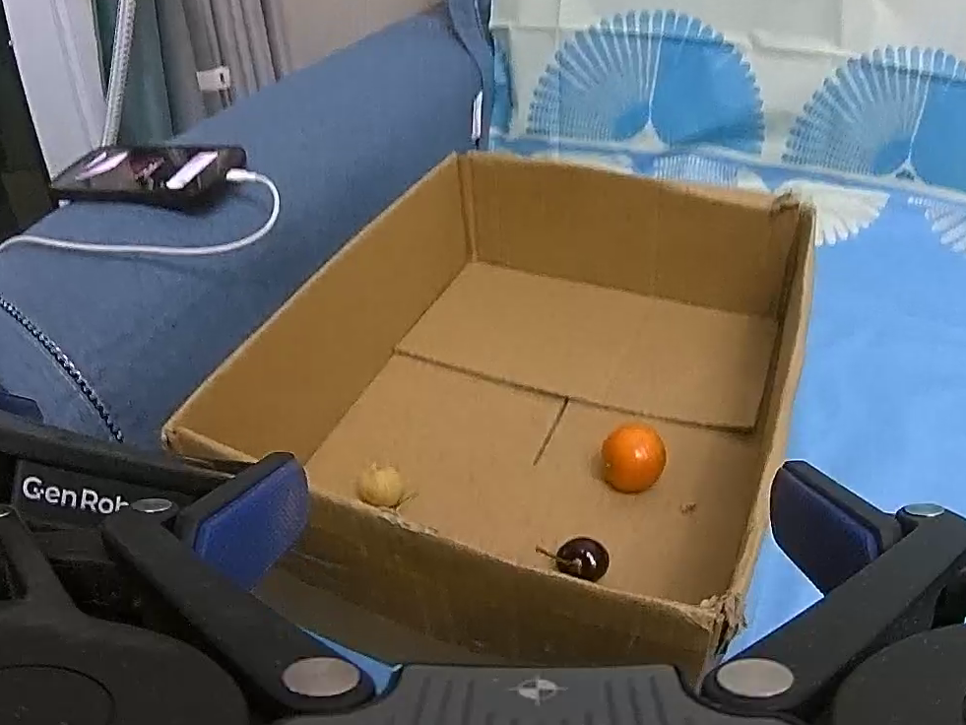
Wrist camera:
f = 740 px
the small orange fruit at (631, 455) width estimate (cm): 4
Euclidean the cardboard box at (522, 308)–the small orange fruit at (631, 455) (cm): 19
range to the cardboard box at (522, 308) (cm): 58
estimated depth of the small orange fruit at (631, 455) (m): 0.42
